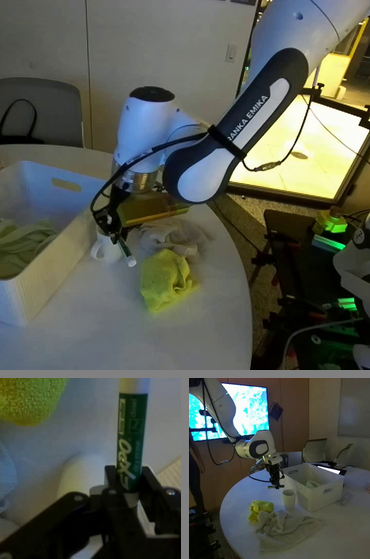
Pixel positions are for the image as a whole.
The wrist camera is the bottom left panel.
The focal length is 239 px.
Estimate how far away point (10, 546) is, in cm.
8.8
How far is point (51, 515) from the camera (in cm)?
10.6
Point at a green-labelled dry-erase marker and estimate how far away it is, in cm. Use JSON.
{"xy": [133, 421], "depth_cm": 13.5}
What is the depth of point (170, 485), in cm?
29.7
